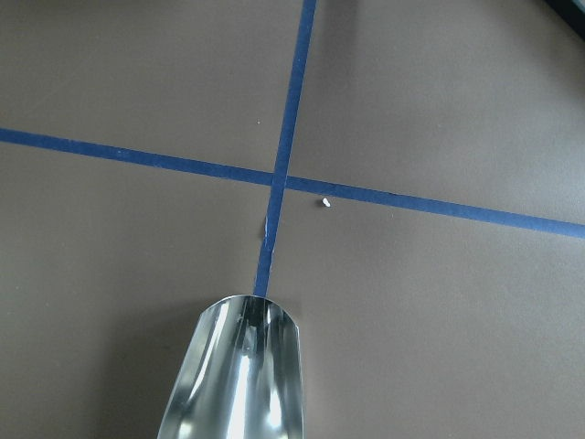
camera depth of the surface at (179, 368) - 31.7 centimetres.
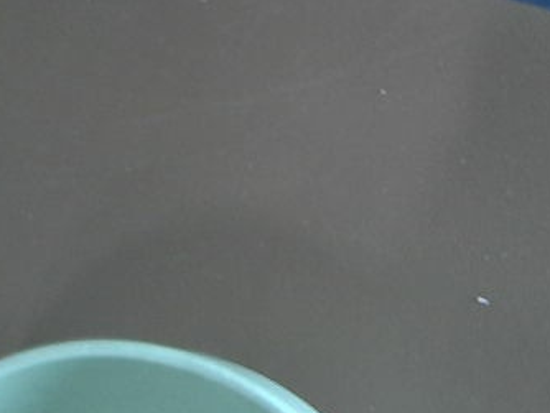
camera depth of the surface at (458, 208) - 19.7 centimetres.
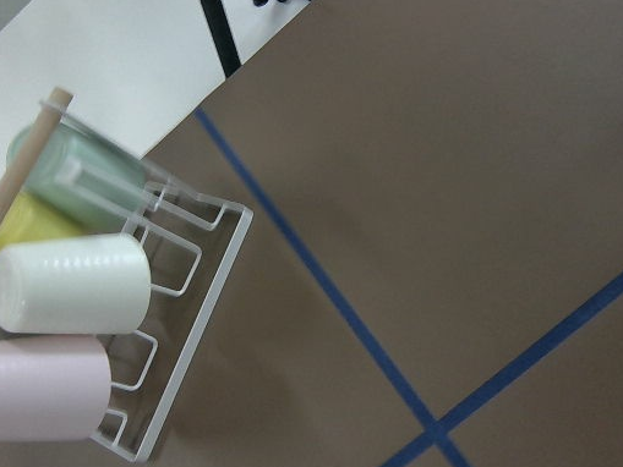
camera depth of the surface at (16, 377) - 34.3 centimetres.
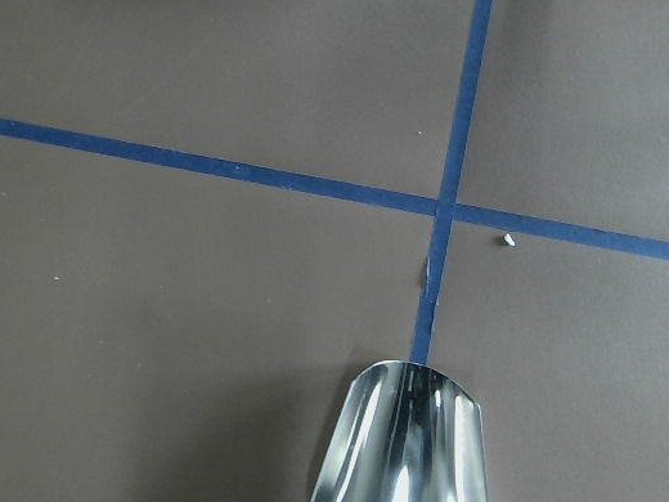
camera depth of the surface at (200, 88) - 34.7 centimetres.
